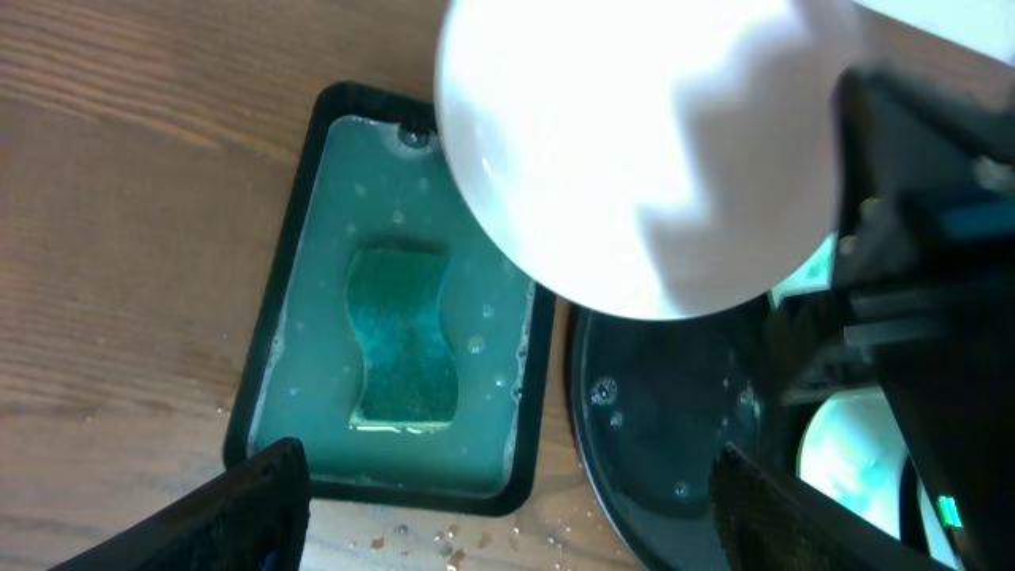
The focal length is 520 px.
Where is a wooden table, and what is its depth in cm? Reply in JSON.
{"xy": [478, 544], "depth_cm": 36.0}
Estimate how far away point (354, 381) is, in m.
0.350
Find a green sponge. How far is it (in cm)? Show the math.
Position in the image: (400, 337)
Edge pixels: (396, 250), (407, 424)
Apparent size = sqrt((407 - 396)^2 + (424 - 250)^2) = 174 px
Actual size ≈ 11.7 cm
Distance = focal length * actual size / apparent size = 520 * 11.7 / 174 = 35.0 cm
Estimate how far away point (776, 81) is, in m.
0.192
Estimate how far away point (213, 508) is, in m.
0.067
